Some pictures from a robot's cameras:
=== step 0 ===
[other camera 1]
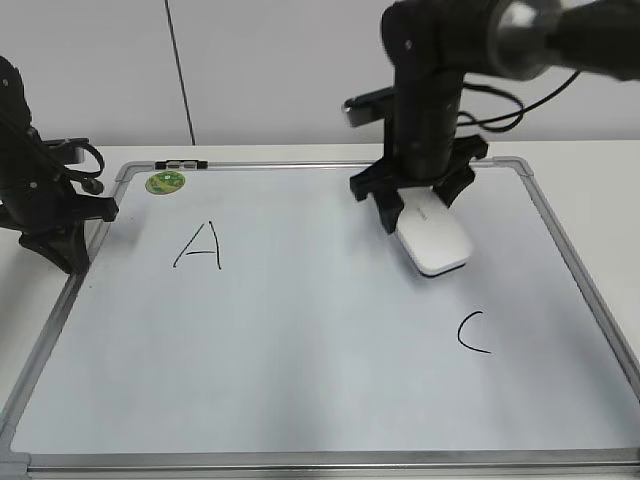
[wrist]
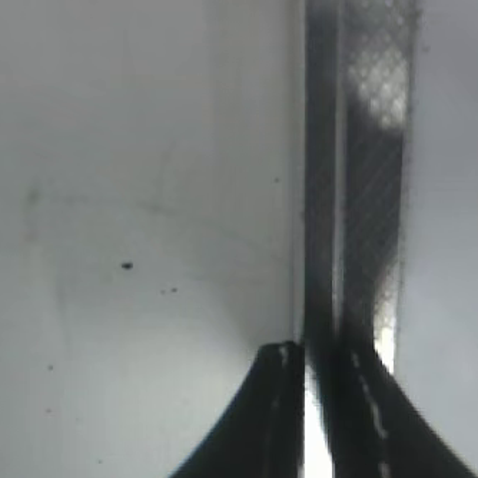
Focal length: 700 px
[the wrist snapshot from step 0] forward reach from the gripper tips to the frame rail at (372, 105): 1 cm
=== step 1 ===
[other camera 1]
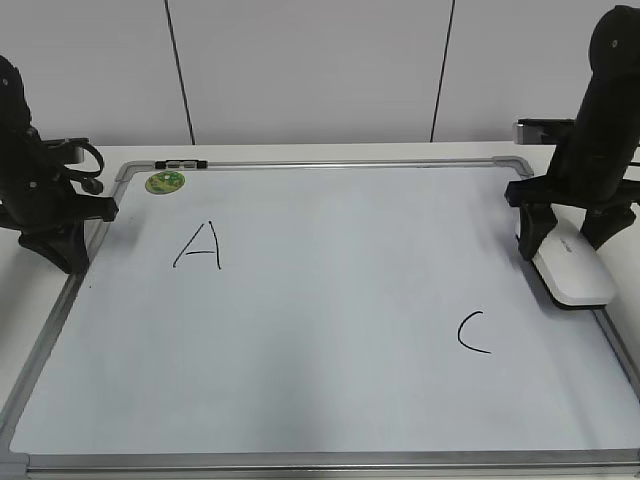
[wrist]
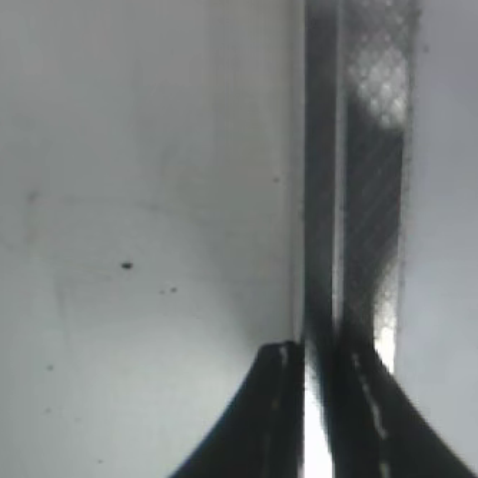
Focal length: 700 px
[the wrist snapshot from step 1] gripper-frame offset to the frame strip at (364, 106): 1 cm right, 5 cm up, 1 cm forward
